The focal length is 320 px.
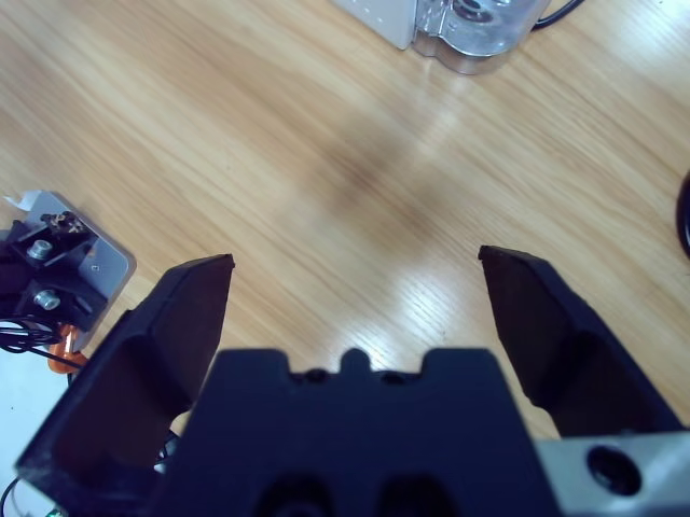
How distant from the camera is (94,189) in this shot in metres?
0.28

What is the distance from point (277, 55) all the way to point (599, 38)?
24.7cm

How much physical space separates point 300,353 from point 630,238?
0.28 meters

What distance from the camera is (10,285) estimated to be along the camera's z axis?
23.3 centimetres

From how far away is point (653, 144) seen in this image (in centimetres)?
23.4

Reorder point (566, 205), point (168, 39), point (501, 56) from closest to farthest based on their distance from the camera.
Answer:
point (501, 56)
point (566, 205)
point (168, 39)

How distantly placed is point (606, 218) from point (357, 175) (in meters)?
0.19

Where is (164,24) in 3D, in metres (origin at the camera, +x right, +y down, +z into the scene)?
(-0.160, -0.211, 0.264)

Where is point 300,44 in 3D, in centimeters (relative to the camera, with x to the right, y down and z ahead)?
(-4.3, -18.3, 25.5)

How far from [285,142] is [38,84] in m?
0.24

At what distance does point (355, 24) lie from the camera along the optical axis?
9.80 inches

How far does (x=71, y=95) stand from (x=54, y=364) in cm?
24.0

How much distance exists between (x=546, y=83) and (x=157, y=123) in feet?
1.03

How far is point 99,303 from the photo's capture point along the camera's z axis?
0.910ft

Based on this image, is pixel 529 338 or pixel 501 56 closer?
pixel 529 338

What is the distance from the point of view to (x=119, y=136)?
27.6 centimetres

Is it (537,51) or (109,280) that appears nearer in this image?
(537,51)

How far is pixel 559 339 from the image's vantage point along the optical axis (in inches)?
3.10

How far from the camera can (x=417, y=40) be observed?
0.763 ft

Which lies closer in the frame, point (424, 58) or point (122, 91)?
point (424, 58)

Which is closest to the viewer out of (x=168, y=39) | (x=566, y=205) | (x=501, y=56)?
(x=501, y=56)

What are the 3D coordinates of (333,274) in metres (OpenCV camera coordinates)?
(-0.017, 0.000, 0.266)

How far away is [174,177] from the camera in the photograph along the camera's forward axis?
27.4 centimetres
